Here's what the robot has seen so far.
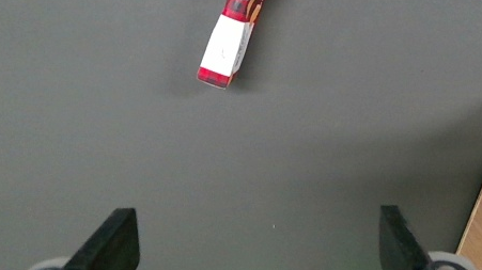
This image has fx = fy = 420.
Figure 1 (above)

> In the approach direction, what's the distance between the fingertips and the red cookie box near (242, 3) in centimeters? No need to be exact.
37 cm
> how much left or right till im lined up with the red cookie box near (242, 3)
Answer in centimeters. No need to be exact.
left 4 cm
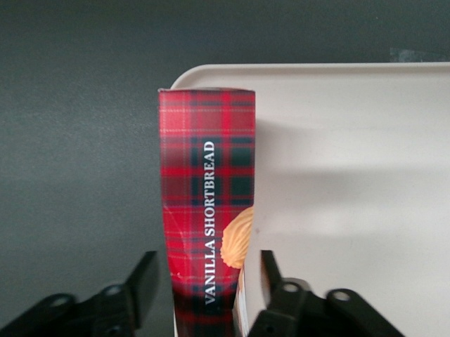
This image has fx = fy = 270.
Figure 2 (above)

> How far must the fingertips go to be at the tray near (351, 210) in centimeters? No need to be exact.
13 cm
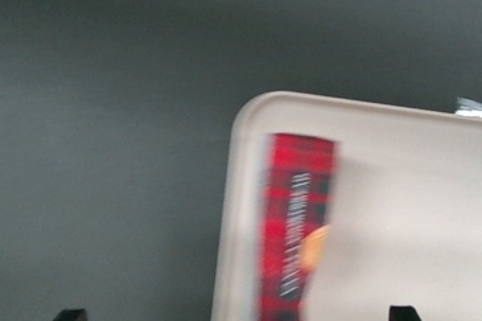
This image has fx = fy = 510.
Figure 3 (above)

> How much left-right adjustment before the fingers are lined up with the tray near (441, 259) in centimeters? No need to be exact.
right 15 cm
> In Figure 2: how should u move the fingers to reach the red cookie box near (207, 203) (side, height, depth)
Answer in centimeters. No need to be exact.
right 0 cm / up 5 cm / back 4 cm
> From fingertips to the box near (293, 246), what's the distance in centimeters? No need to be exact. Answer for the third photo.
13 cm
